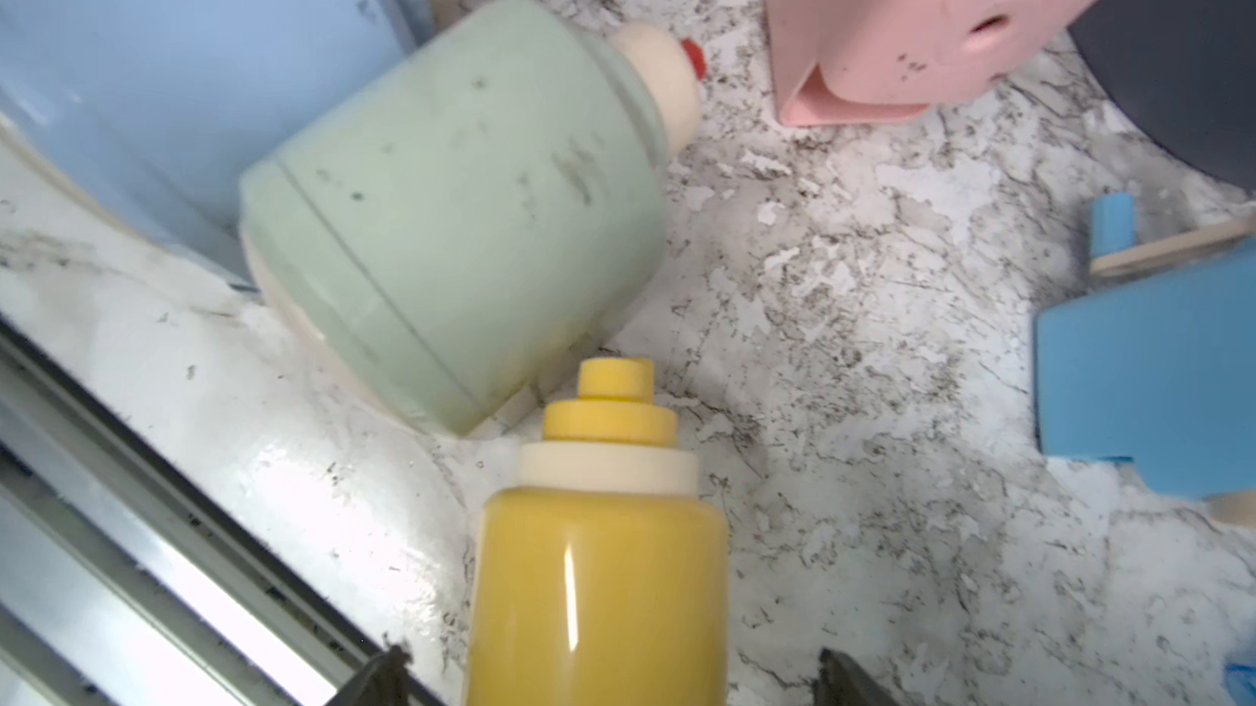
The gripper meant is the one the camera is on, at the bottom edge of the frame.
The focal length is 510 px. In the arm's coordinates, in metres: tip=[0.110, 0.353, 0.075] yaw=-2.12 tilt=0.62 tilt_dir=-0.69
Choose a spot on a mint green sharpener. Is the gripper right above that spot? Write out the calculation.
Mint green sharpener: pixel (455, 220)
Going straight down, the gripper lands at: (615, 689)
Offset right in the picture ≈ -0.027 m
Offset up in the picture ≈ 0.071 m
Picture right, in the arm's axes = (cos(yaw), sin(yaw)) = (cos(-2.12), sin(-2.12)) = (-0.522, -0.853)
Picture up, in the arm's axes = (-sin(yaw), cos(yaw)) = (0.853, -0.522)
Move = offset right × picture right + offset up × picture up = -0.027 × (-0.522, -0.853) + 0.071 × (0.853, -0.522) = (0.075, -0.014) m
New position = tip + move = (0.110, 0.353) + (0.075, -0.014) = (0.185, 0.339) m
Length of the move = √(0.075² + (-0.014)²) = 0.076 m
Lined up (within 0.02 m)? 0.076 ≥ 0.02, so no
